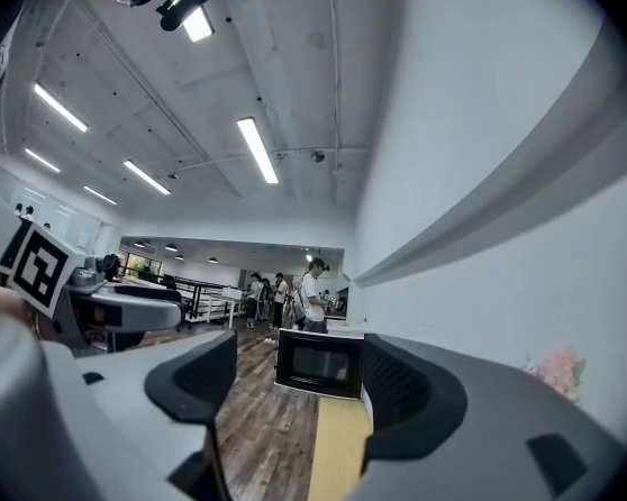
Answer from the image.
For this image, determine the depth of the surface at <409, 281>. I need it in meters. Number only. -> 1.22
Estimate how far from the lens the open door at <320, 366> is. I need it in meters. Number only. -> 0.58
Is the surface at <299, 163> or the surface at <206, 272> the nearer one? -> surface at <299, 163>
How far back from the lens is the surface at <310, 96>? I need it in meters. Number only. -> 1.60
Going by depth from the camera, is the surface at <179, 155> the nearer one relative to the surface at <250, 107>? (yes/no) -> no
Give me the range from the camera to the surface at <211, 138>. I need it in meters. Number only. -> 2.32
